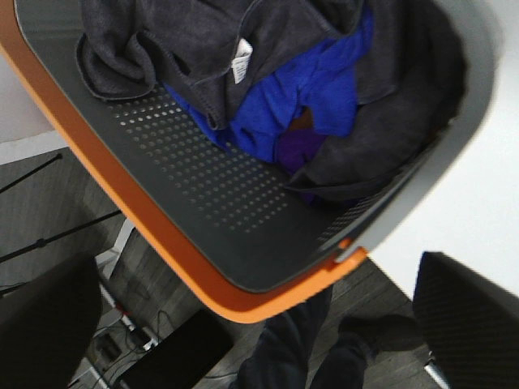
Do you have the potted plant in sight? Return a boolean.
false
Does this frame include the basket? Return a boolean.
true
